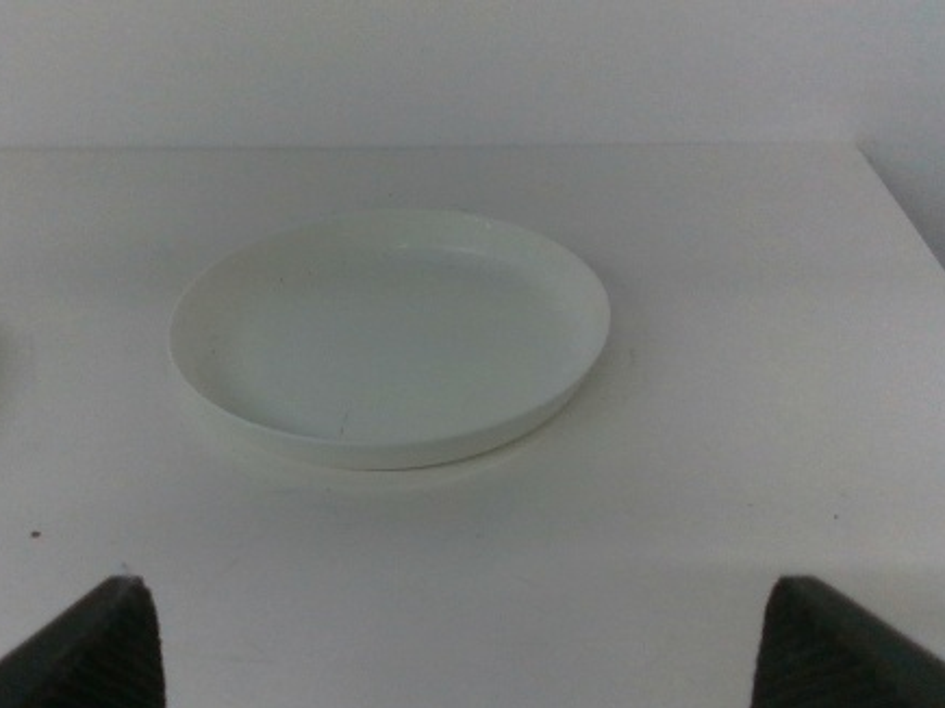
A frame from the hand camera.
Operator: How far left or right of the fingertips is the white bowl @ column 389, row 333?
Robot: Maybe 1.3 centimetres to the left.
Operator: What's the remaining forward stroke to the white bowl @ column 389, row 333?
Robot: 31.3 centimetres ahead.
